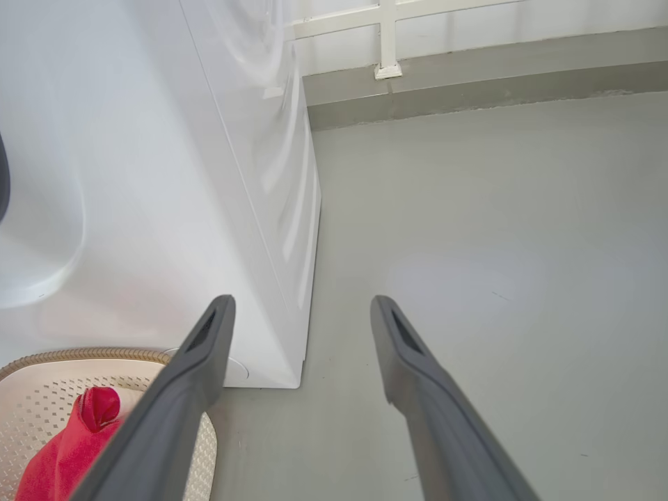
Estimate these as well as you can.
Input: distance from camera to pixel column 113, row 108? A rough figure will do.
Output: 0.18 meters.
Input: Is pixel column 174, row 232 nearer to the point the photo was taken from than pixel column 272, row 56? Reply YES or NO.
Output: YES.
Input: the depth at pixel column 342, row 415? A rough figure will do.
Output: 0.43 meters.
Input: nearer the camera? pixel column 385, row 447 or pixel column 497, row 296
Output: Pixel column 385, row 447.
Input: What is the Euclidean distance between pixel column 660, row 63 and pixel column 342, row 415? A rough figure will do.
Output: 1.11 meters.
